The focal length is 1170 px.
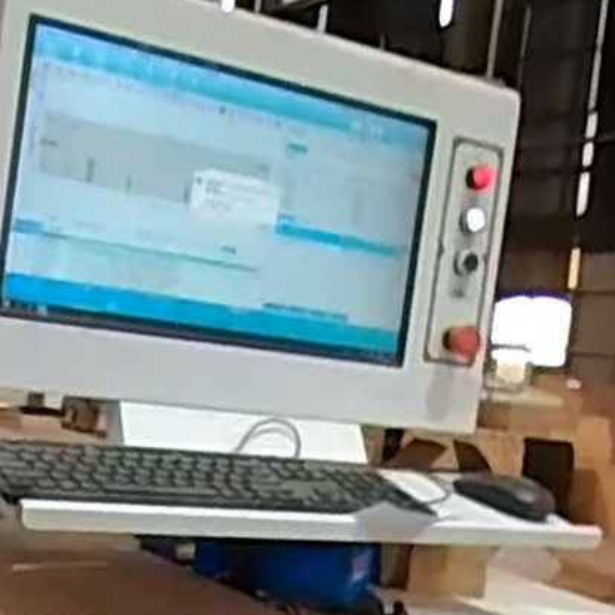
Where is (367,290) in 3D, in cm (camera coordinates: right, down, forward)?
(6.3, -1.8, 126.3)

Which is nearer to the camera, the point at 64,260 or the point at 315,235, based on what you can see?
the point at 64,260

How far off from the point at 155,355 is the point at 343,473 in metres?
0.216

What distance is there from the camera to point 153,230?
3.603ft

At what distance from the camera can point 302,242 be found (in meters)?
1.205

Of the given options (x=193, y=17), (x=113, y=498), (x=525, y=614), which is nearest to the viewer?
(x=113, y=498)

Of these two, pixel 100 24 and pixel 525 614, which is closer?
pixel 100 24

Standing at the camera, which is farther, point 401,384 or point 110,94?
point 401,384

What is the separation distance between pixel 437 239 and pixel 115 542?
1.520ft

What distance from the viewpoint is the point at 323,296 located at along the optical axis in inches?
49.07

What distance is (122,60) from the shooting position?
3.438 ft

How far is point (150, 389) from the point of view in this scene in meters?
1.155

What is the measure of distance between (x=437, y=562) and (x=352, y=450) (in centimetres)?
17.2

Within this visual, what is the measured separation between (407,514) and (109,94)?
46.2 cm

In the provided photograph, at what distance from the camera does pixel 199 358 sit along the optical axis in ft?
3.808

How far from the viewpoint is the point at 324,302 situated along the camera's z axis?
1248mm

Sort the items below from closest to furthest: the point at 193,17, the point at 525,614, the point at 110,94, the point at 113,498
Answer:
1. the point at 113,498
2. the point at 110,94
3. the point at 193,17
4. the point at 525,614

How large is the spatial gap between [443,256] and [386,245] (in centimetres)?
6.4

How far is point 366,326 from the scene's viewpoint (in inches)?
50.40

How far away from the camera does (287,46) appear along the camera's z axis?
1.267 meters

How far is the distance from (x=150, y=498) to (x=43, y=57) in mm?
393

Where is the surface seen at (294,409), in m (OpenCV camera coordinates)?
(-0.014, 0.107, 1.228)

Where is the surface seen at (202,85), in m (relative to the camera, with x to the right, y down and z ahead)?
(-0.099, -0.207, 1.098)
